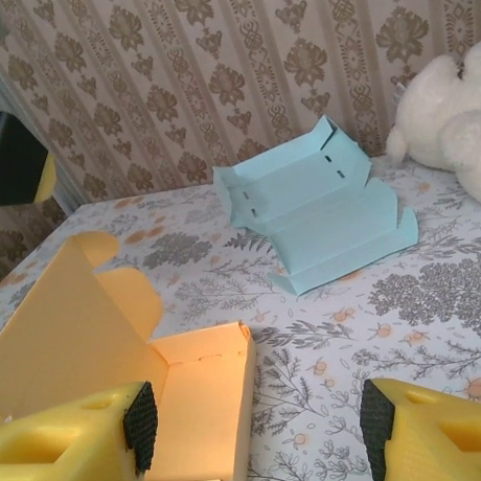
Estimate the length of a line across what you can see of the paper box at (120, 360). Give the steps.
Real size ≈ 19.9 cm
Opposite edges: (10, 320), (250, 408)
Apparent size = √((250 - 10)² + (408 - 320)²) = 256 px
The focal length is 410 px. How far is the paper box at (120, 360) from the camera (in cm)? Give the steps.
Depth = focal length × real size / apparent size = 410 × 19.9 / 256 = 31.9 cm
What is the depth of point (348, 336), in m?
0.389
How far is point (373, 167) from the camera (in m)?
0.622
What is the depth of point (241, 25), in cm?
62.1
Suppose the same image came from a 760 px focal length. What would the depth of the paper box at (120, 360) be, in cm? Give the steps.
Depth = focal length × real size / apparent size = 760 × 19.9 / 256 = 59.1 cm
